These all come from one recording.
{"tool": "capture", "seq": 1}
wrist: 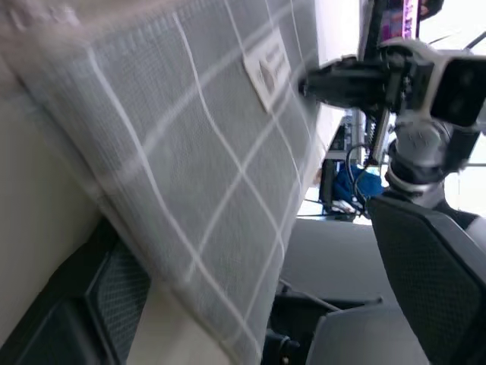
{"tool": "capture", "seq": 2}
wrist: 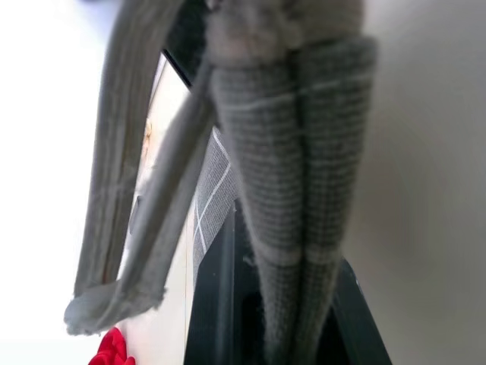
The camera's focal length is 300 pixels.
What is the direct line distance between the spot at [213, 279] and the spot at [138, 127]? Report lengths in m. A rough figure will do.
0.04 m
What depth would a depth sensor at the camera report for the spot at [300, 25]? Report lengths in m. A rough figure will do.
0.05 m
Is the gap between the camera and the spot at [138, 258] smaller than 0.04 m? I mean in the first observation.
no
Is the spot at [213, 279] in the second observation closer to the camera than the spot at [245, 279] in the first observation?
yes
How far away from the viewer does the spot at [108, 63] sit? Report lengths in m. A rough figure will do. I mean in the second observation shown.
0.07 m
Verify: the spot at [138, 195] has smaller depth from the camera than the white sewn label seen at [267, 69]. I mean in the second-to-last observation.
yes
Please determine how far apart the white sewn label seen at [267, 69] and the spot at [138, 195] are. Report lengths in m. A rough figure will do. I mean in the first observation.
0.09 m
